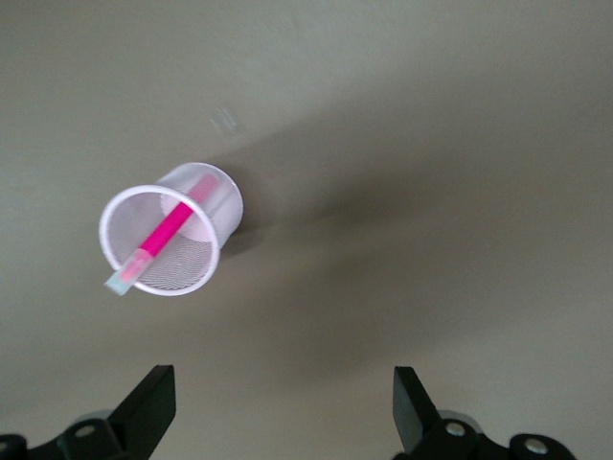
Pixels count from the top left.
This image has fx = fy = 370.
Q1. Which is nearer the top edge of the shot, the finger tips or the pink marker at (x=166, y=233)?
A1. The pink marker at (x=166, y=233) is closer to the top edge than the finger tips.

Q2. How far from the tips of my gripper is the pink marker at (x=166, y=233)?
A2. Looks like 183 millimetres.

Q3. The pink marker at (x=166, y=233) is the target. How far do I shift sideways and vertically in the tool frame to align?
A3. Move 106 millimetres left and 51 millimetres up.

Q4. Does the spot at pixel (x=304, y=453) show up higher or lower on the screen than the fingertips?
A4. The spot at pixel (x=304, y=453) is lower in the photo.

